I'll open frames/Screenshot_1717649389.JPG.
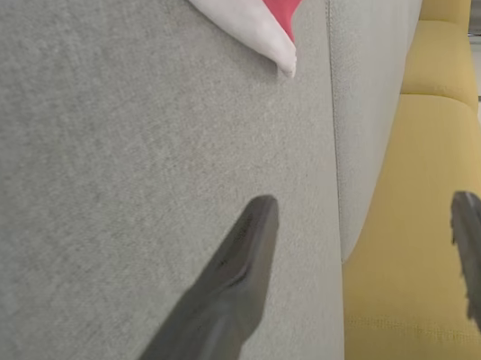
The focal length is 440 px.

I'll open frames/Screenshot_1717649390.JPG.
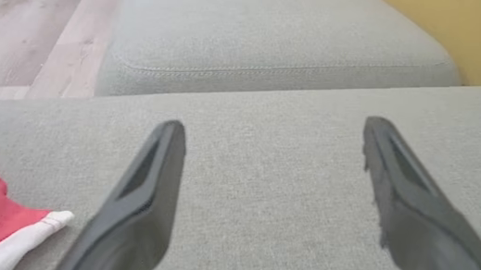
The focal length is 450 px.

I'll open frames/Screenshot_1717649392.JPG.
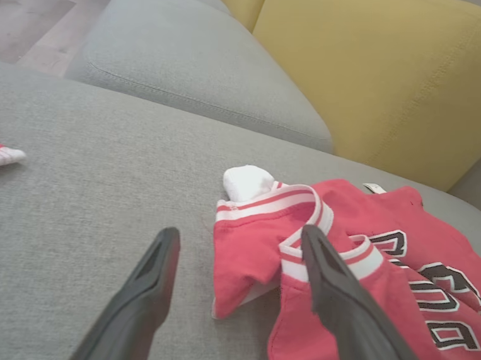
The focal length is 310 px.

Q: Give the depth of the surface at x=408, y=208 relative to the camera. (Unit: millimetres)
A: roughly 381 millimetres
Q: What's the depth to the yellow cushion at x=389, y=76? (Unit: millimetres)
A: roughly 673 millimetres
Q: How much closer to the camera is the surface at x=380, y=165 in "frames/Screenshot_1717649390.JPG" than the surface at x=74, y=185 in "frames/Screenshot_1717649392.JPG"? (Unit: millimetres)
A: 127 millimetres
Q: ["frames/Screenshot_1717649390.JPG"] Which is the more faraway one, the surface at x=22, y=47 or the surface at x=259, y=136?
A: the surface at x=22, y=47
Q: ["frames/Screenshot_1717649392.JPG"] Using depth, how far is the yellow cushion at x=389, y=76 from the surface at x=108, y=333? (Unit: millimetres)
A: roughly 745 millimetres
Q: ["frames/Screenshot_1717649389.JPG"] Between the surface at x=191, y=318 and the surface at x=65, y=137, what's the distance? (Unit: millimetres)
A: roughly 82 millimetres
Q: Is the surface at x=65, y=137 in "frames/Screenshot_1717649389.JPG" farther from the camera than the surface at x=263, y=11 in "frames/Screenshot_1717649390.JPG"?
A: nope
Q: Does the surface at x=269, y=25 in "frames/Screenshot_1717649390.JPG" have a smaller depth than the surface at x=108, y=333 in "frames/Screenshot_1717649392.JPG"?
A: nope
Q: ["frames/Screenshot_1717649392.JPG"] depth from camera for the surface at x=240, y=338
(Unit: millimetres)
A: roughly 174 millimetres
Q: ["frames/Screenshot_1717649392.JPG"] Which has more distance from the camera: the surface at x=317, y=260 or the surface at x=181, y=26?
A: the surface at x=181, y=26
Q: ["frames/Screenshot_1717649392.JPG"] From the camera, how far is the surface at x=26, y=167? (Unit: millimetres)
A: roughly 213 millimetres
